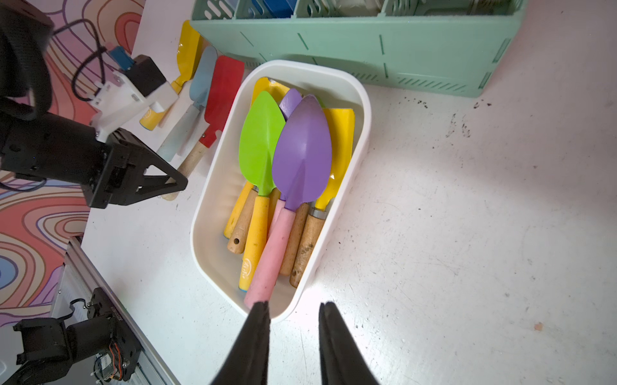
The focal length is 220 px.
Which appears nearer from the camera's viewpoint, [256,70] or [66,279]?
[256,70]

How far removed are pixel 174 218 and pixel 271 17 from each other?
13.42 inches

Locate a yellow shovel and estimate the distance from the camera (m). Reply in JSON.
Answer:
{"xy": [189, 50], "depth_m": 0.387}

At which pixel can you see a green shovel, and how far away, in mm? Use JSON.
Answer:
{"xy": [262, 140], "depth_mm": 257}

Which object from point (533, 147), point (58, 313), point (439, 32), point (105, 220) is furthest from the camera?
point (58, 313)

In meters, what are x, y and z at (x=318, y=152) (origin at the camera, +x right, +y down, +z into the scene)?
(0.021, -0.038, 0.221)

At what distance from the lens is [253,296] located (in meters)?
0.227

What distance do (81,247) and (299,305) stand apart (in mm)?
629

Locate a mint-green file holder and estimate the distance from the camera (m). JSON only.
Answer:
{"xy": [367, 43], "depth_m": 0.191}

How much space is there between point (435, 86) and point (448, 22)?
7.4cm

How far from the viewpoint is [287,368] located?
0.267 meters

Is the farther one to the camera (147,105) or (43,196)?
(43,196)

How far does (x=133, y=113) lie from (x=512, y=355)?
42.0 cm

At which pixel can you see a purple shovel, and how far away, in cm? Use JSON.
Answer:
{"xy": [302, 150], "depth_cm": 22.9}

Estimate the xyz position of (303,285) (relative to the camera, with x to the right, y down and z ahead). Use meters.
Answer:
(0.005, 0.083, 0.206)

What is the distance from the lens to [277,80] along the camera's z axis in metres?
0.259

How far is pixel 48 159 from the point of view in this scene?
0.204 m

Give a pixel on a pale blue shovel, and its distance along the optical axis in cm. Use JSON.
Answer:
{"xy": [200, 87], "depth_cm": 38.1}

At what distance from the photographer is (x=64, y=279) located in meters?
0.572

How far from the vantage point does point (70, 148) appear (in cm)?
21.4

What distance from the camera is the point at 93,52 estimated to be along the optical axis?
52.0cm

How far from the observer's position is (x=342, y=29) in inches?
7.37
